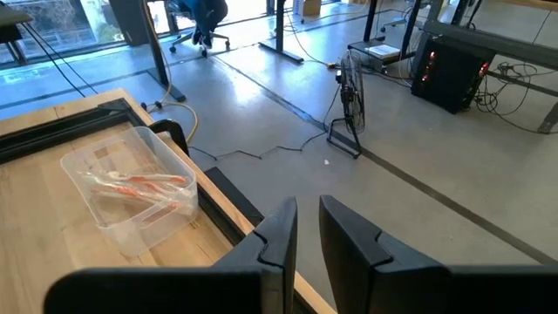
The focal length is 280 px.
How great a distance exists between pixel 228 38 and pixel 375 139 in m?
2.44

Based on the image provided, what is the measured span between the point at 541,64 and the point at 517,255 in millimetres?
1636

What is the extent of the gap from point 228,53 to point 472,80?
2.54 metres

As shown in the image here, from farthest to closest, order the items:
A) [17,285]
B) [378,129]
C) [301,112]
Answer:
[301,112], [378,129], [17,285]

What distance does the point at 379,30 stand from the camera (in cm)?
379.1

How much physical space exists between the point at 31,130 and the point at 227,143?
1.43 meters

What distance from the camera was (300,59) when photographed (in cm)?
321.4

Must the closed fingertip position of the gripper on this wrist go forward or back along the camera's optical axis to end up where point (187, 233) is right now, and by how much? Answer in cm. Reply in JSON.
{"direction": "forward", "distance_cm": 32.1}

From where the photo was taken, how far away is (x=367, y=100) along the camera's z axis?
254.9 cm

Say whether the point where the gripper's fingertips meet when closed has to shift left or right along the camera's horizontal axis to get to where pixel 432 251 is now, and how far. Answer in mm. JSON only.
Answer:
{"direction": "right", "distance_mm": 720}

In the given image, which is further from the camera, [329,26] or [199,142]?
[329,26]

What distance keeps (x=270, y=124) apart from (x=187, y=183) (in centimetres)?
183.6

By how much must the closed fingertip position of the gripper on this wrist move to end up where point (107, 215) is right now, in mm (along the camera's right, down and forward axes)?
(-293, 76, 338)

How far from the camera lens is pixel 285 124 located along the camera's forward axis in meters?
2.23

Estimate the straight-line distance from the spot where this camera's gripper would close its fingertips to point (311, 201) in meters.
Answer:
1.54

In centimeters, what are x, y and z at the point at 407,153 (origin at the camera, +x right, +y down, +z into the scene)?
(86.4, -2.7, 197.4)

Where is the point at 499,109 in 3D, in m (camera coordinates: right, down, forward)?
(1.914, -0.423, 2.488)

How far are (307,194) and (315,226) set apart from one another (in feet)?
0.76

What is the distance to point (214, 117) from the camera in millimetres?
2288

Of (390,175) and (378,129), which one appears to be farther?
(378,129)

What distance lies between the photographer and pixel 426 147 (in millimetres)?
2034

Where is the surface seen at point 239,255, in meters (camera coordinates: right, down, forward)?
(-0.010, 0.022, 0.062)

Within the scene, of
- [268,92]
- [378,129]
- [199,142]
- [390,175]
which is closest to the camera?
[390,175]

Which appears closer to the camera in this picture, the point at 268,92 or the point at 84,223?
the point at 84,223

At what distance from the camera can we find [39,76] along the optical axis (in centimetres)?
277.4

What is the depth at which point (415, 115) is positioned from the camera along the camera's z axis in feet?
7.81

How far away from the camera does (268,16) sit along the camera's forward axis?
4.46 metres
